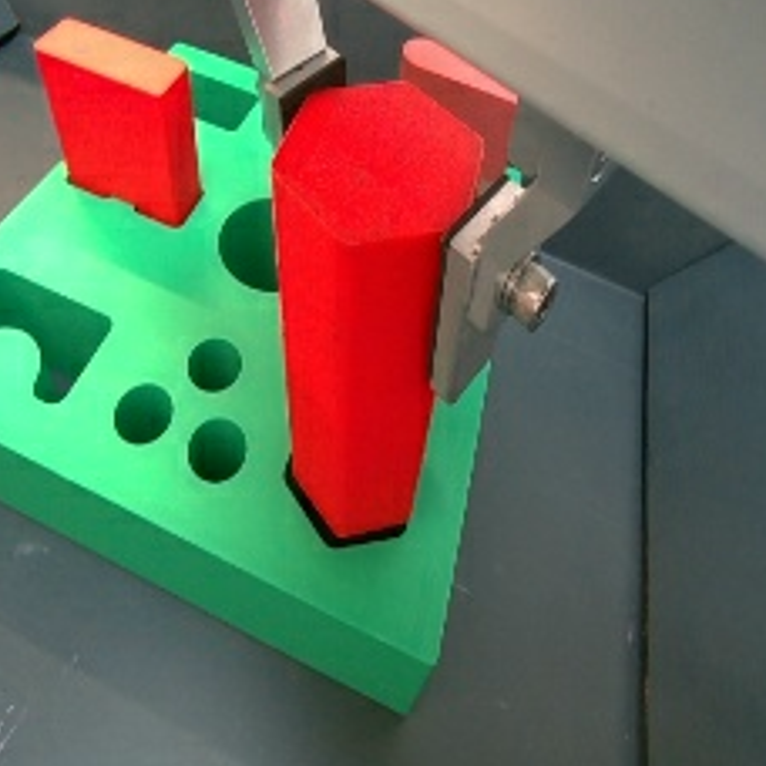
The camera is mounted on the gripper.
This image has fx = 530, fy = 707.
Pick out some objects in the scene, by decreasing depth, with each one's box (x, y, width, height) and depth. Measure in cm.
- red rounded block: [400, 37, 117, 148], 25.3 cm
- red rectangular block: [34, 20, 168, 205], 22.6 cm
- red rounded block: [272, 81, 212, 460], 12.2 cm

